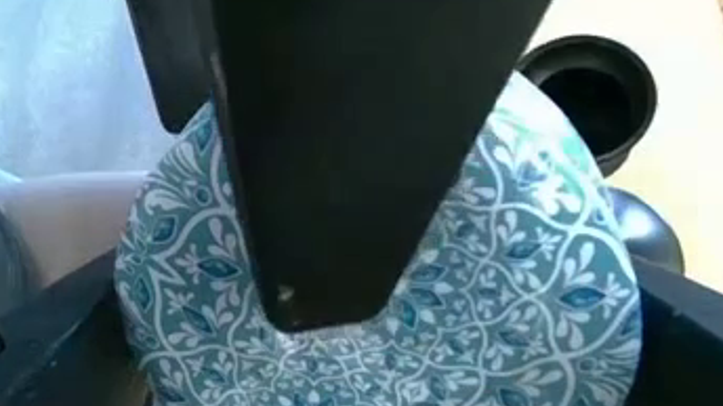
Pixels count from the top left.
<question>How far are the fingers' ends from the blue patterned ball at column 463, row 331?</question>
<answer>About 3.6 cm</answer>
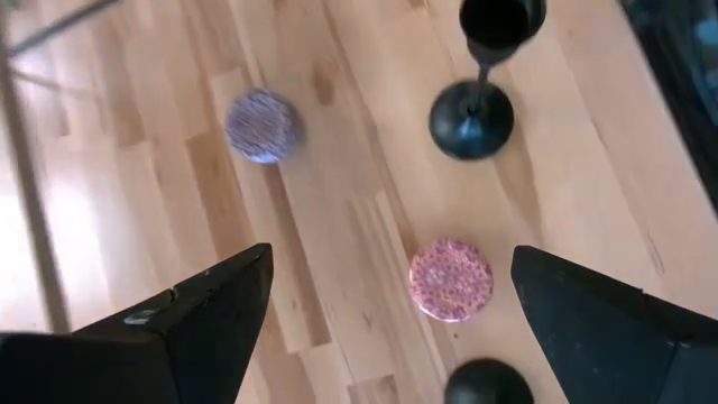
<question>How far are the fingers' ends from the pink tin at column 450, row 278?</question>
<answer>About 17.2 cm</answer>
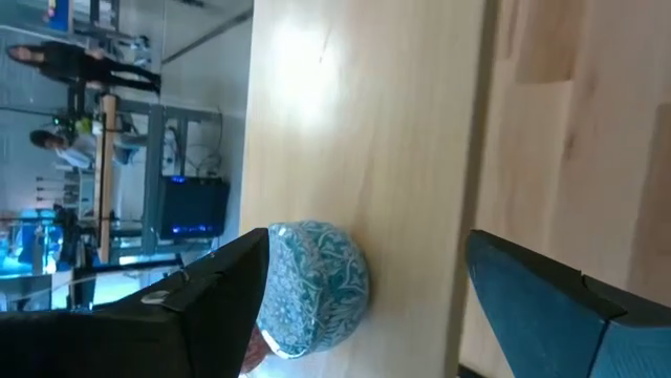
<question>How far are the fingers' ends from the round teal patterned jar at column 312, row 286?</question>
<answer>About 3.7 cm</answer>
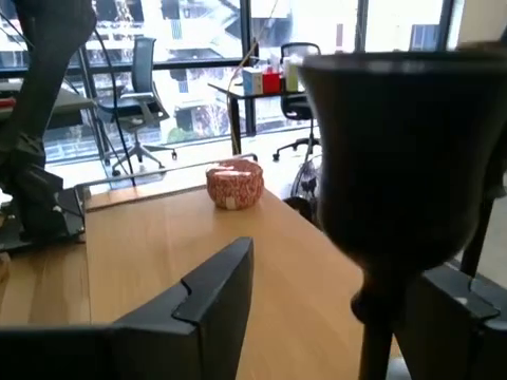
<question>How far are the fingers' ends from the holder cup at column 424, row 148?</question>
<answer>About 6.0 cm</answer>
